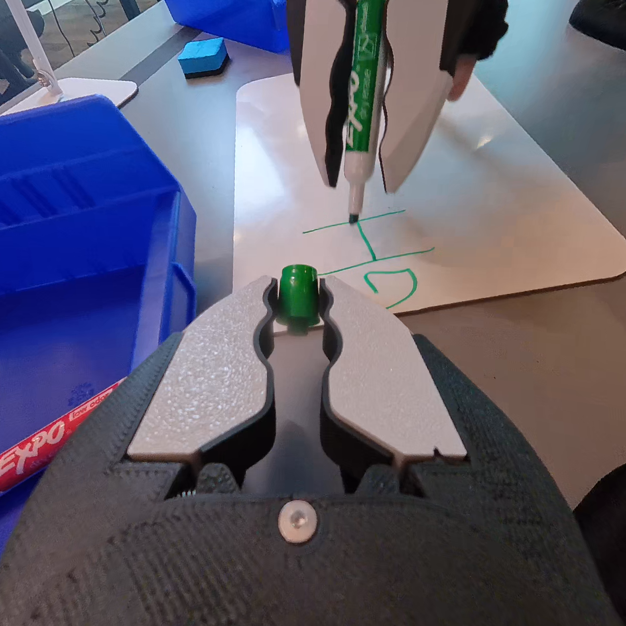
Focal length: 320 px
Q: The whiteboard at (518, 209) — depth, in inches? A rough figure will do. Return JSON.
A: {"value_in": 8}
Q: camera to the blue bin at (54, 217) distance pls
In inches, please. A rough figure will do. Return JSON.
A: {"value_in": 7}
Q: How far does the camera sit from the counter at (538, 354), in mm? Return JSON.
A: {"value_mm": 164}
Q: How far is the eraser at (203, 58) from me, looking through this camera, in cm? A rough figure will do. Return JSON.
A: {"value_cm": 36}
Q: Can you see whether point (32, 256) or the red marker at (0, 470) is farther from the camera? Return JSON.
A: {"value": "point (32, 256)"}
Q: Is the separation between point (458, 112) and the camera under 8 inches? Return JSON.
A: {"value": false}
